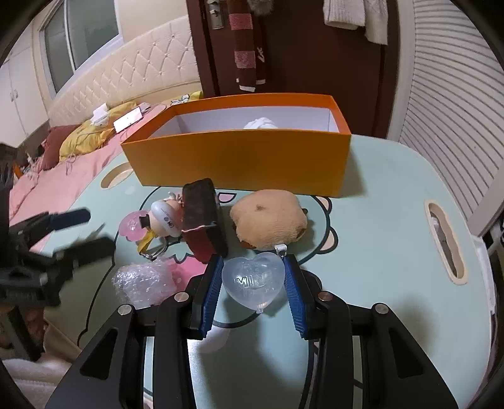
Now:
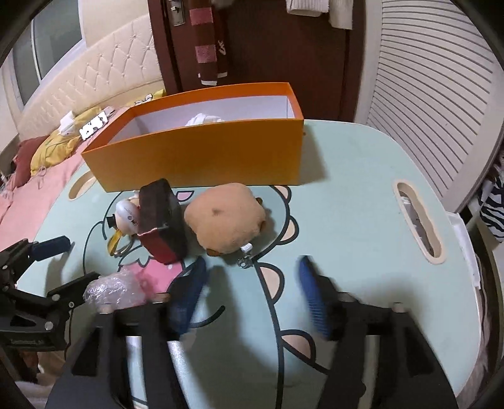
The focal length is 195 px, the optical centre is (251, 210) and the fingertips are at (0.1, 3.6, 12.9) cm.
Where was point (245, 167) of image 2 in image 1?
[288, 175]
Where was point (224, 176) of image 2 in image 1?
[266, 183]
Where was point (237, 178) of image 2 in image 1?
[279, 185]
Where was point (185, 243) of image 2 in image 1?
[225, 243]
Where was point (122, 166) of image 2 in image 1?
[164, 162]
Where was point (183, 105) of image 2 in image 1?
[225, 109]
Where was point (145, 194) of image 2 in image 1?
[189, 191]
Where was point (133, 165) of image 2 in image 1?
[176, 162]
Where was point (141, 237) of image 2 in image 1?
[186, 233]
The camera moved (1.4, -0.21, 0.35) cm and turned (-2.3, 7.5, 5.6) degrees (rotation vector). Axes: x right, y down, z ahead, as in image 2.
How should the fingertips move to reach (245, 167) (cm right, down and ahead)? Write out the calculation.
In image 1: (288, 175)
Lens distortion: too large to triangulate
Estimated depth ≈ 16.5 cm
Right of the camera = (x - centre x) * depth / focal length = (245 - 251) * 16.5 / 195 = -0.5 cm
Down from the camera = (y - centre y) * depth / focal length = (167 - 210) * 16.5 / 195 = -3.6 cm
Offset = (right, down, depth) - fingertips = (-0.5, -3.6, 16.5) - (0.1, 3.6, 12.9) = (-0.6, -7.2, 3.6) cm
Between the fingers? no
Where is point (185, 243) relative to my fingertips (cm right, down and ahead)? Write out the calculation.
In image 1: (225, 243)
Lens distortion: too large to triangulate
Estimated depth ≈ 14.0 cm
Right of the camera ≈ -5.0 cm
Down from the camera ≈ 2.5 cm
Offset = (right, down, depth) - fingertips = (-5.0, 2.5, 14.0) - (0.1, 3.6, 12.9) = (-5.1, -1.1, 1.1) cm
Between the fingers? no
